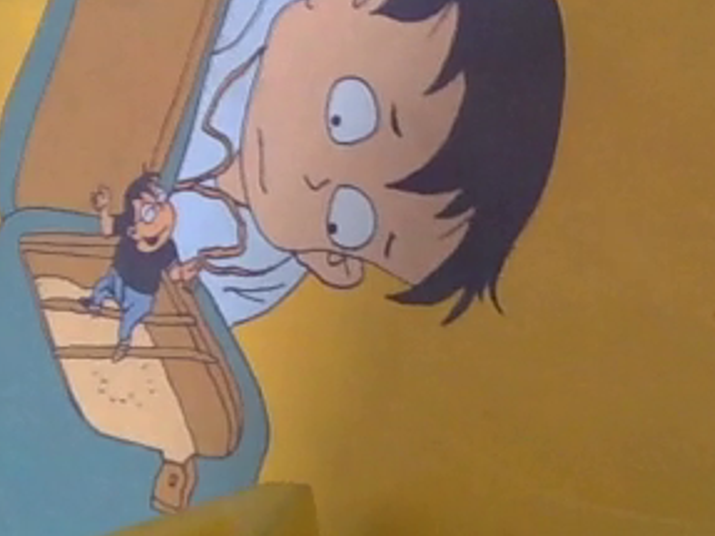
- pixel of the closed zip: No closed zip visible
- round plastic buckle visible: No
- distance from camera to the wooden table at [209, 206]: Not in view
- measured depth of the surface at [566, 41]: 9.3 cm
